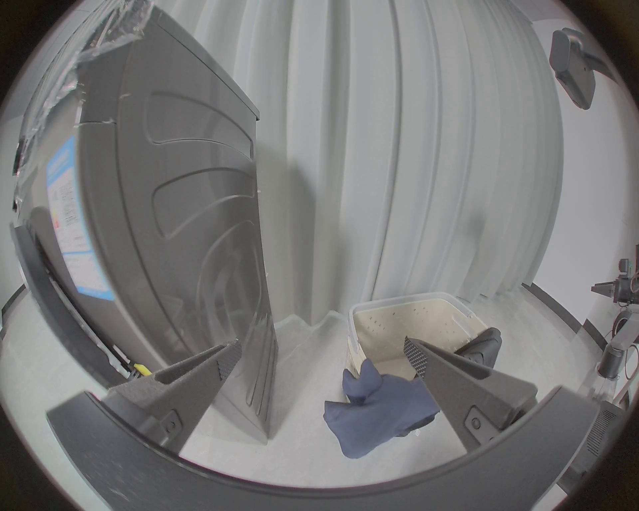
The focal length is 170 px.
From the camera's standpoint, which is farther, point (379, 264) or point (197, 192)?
point (379, 264)

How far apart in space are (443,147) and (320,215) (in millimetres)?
604

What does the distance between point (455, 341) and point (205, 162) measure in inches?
29.41

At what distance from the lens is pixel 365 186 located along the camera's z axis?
58.0cm

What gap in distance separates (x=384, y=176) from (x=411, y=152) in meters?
0.17

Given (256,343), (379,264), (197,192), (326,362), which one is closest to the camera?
(197,192)

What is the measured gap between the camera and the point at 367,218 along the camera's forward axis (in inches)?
24.47

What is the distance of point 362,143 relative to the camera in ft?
1.73

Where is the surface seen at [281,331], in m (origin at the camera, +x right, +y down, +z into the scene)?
(-0.180, 0.361, 0.774)

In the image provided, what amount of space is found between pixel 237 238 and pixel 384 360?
688 millimetres

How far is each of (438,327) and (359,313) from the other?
1.073ft

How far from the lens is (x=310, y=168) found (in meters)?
0.51

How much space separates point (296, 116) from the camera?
474 millimetres

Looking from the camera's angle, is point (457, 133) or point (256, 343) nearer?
point (256, 343)

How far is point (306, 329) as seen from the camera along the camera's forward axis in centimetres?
78.9

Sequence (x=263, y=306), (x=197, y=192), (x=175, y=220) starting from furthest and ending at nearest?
(x=263, y=306) → (x=197, y=192) → (x=175, y=220)

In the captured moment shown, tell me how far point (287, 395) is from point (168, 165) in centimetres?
69.2

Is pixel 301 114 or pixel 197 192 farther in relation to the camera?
pixel 301 114

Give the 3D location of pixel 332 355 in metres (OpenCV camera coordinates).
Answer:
(0.056, 0.421, 0.662)

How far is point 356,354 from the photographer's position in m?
0.34

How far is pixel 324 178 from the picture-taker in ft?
1.74

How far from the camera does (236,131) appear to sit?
0.24 m

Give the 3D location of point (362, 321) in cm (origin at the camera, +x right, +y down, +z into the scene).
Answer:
(12.7, 19.3, 47.7)
